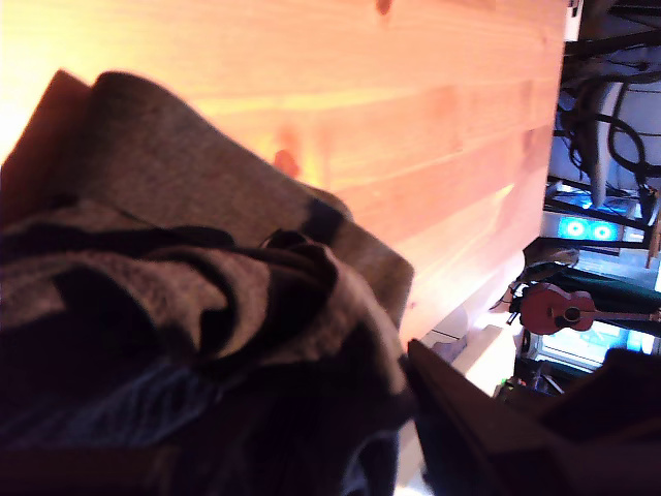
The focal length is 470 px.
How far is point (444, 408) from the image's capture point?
0.096m

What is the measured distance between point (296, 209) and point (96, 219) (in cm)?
7.2

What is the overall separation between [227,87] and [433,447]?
144 mm

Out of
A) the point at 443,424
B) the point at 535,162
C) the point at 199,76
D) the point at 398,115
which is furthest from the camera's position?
the point at 535,162

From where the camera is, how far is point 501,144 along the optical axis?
0.412 metres

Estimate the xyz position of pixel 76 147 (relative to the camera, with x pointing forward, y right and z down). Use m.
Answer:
(0.127, -0.072, -0.030)

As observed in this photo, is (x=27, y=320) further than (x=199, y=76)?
No

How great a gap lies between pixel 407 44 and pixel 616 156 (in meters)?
2.497

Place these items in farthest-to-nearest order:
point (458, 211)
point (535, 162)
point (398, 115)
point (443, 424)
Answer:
1. point (535, 162)
2. point (458, 211)
3. point (398, 115)
4. point (443, 424)

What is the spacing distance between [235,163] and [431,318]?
0.252m

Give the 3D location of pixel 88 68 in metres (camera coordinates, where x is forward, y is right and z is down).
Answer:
(0.137, -0.074, -0.055)

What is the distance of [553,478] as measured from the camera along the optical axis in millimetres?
56

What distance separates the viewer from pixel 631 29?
2.753 m

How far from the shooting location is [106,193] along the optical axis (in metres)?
0.129

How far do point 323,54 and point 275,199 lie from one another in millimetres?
86

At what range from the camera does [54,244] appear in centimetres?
12.3

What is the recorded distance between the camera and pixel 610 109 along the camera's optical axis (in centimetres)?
225.4

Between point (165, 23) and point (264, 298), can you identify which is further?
point (165, 23)

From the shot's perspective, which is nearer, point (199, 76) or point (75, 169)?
point (75, 169)

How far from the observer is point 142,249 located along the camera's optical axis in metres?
0.135

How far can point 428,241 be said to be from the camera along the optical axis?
1.109 ft

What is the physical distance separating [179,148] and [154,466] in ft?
0.346

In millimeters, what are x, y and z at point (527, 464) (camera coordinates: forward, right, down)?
(63, 25, 28)
